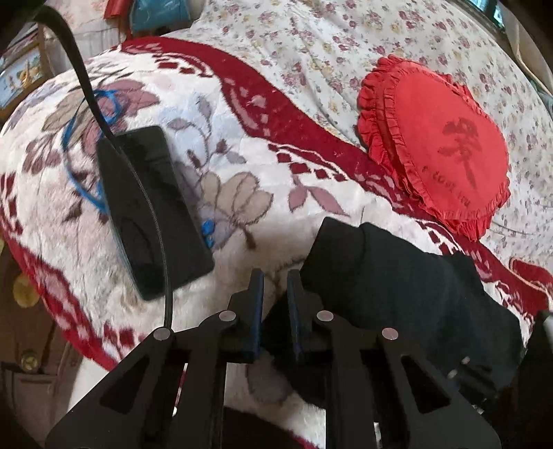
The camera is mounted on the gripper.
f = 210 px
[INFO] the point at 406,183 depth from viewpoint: 30.7cm
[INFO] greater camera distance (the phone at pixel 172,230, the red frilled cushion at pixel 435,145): the red frilled cushion
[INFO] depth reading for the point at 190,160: 22.4cm
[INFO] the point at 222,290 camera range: 17.4cm
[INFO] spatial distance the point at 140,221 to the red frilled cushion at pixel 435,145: 42.5cm
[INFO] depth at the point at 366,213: 24.6cm
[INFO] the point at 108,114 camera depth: 15.1cm
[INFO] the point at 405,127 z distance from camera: 28.1cm
